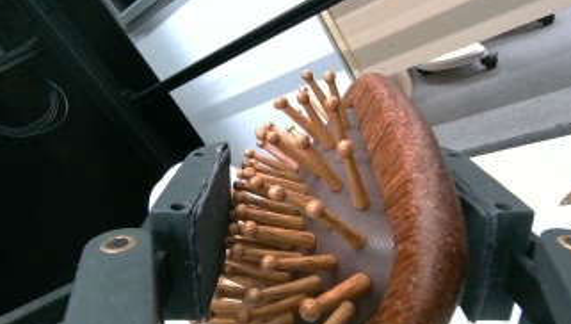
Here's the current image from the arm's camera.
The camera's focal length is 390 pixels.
Query: Tell me the distance between pixel (x=137, y=146) and the glossy wooden hairbrush at (x=411, y=230).
Result: 1517 millimeters
Query: Report the depth value at the glossy wooden hairbrush at (x=411, y=230).
Result: 69 millimeters
Query: What's the depth of pixel (x=137, y=146) in this frame?
Result: 1468 millimeters
Query: Which is further off, pixel (x=40, y=125) or pixel (x=175, y=296)?
Result: pixel (x=40, y=125)
